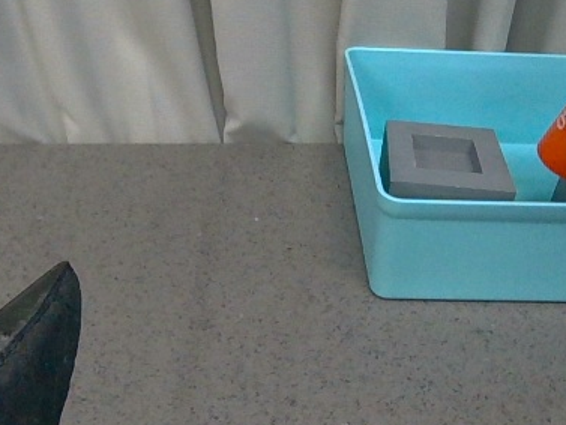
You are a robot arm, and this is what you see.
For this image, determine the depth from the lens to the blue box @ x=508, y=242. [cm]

41.4

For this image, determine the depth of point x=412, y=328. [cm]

43.9

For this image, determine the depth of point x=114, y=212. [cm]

52.7

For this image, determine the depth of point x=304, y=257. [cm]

49.2

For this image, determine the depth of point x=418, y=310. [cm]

45.4

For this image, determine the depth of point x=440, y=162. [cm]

47.7

